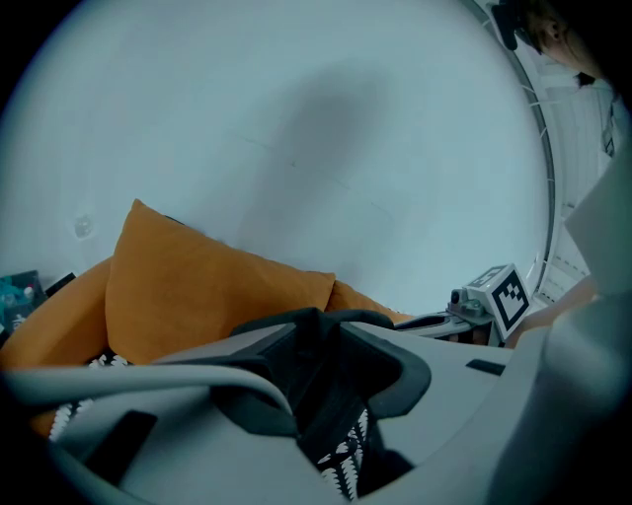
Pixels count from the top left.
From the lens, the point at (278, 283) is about 28.9cm away.
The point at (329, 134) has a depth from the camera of 31.8cm.
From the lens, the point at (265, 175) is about 33.7cm away.
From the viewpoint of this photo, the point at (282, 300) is 28.3cm away.
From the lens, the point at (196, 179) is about 30.6cm away.
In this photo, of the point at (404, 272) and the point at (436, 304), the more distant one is the point at (436, 304).
